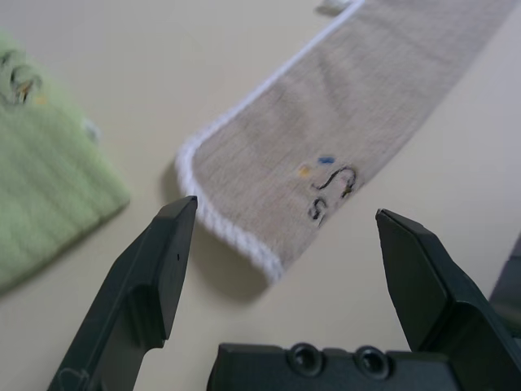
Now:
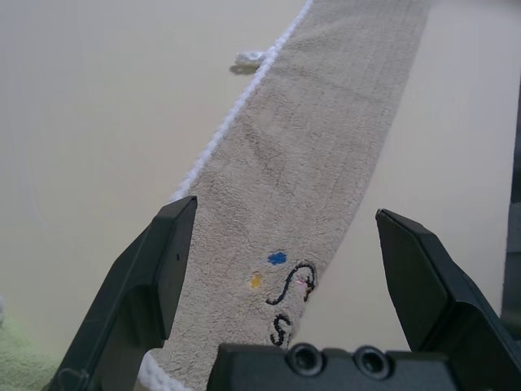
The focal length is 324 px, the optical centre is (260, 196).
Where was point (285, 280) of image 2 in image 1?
[330, 175]
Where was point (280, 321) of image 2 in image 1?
[319, 202]
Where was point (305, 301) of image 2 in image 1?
[342, 197]
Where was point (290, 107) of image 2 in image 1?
[365, 50]
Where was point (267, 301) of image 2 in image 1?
[312, 185]
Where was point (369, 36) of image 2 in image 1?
[456, 5]
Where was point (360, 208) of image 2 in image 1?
[406, 145]
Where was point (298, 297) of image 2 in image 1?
[338, 190]
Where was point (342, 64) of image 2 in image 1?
[422, 24]
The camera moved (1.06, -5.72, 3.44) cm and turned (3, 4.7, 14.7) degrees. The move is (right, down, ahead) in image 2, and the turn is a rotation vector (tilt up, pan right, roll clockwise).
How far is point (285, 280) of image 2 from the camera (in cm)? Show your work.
Match in image 1: (330, 175)
Lens distortion: small
With the camera's turn undone = (330, 175) rotated by (-3, -4.7, -14.7) degrees = (297, 179)
Disparity in y = 179 - 280 = -101 px
Pixels from centre = 179 - 196 = -17 px
Depth = (focal length * move down - pixels from centre * move ahead) / disparity = (324 * (-5.72) - (-17) * 3.44) / (-101) = (-1853.28 - (-58.48)) / (-101) = -1794.8 / (-101) = 17.8 cm
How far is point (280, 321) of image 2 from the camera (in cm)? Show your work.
Match in image 1: (319, 202)
Lens distortion: small
With the camera's turn undone = (319, 202) rotated by (-3, -4.7, -14.7) degrees = (294, 207)
Disparity in y = 207 - 321 = -114 px
Pixels from centre = 207 - 196 = 11 px
Depth = (focal length * move down - pixels from centre * move ahead) / disparity = (324 * (-5.72) - 11 * 3.44) / (-114) = (-1853.28 - 37.84) / (-114) = -1891.12 / (-114) = 16.6 cm
